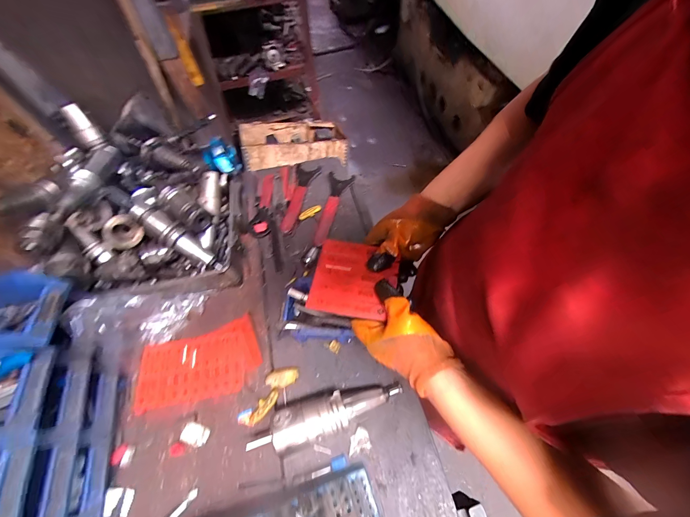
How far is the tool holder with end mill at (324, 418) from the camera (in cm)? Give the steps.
Endpoints: (245, 446), (399, 383)
Real span: about 26.4 cm
Apparent span = sqrt((399 - 245)^2 + (446 - 383)^2) = 166 px
Focal length: about 290 px
Distance = focal length * real span / apparent span = 290 * 26.4 / 166 = 46.1 cm
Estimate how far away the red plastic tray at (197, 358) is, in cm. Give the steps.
Endpoints: (133, 387), (260, 347)
Real span: about 23.4 cm
Apparent span = sqrt((260 - 133)^2 + (387 - 347)^2) = 133 px
Distance = focal length * real span / apparent span = 290 * 23.4 / 133 = 51.0 cm
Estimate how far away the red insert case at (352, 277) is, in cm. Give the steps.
Endpoints: (316, 264), (397, 284)
Real span: about 11.8 cm
Apparent span = sqrt((397 - 316)^2 + (284 - 264)^2) = 83 px
Distance = focal length * real span / apparent span = 290 * 11.8 / 83 = 41.2 cm
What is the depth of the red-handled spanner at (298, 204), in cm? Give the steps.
Endpoints: (318, 166), (287, 233)
Real span: about 18.2 cm
Apparent span = sqrt((318 - 287)^2 + (233 - 166)^2) = 74 px
Distance = focal length * real span / apparent span = 290 * 18.2 / 74 = 71.3 cm
